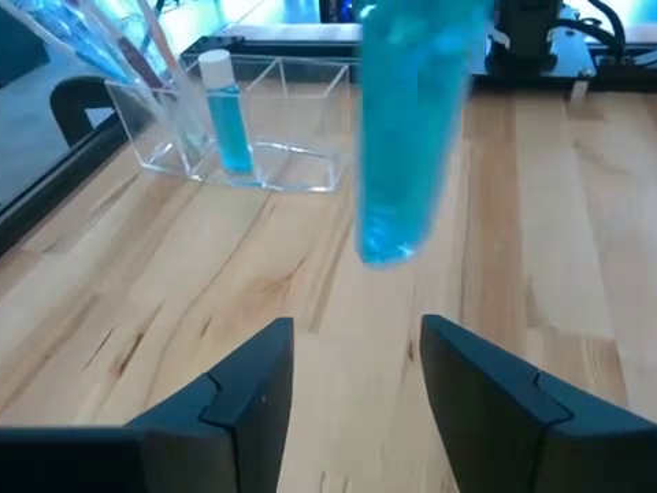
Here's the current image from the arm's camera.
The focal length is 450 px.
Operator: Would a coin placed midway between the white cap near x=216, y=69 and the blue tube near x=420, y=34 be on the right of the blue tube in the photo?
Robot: no
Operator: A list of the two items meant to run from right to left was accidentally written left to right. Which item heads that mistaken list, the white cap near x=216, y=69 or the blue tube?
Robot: the white cap
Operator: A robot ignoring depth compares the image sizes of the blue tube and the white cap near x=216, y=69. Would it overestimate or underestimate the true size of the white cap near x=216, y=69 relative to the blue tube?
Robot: underestimate
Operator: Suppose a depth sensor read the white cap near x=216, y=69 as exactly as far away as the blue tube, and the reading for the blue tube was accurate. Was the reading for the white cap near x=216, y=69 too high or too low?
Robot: too low
